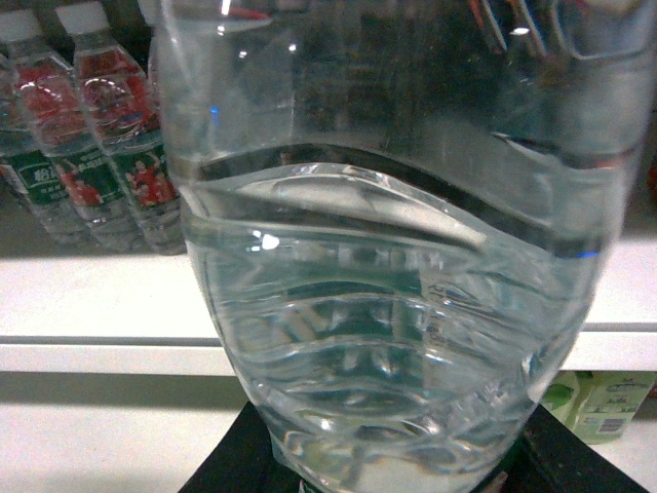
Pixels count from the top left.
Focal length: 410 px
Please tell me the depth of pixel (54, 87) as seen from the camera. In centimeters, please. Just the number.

33.8

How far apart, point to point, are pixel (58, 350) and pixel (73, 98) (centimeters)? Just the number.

21.4

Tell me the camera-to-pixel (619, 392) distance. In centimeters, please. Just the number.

39.3

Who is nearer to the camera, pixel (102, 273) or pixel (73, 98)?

pixel (73, 98)

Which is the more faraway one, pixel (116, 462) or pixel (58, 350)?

pixel (116, 462)

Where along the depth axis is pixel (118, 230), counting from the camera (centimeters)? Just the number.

41.8

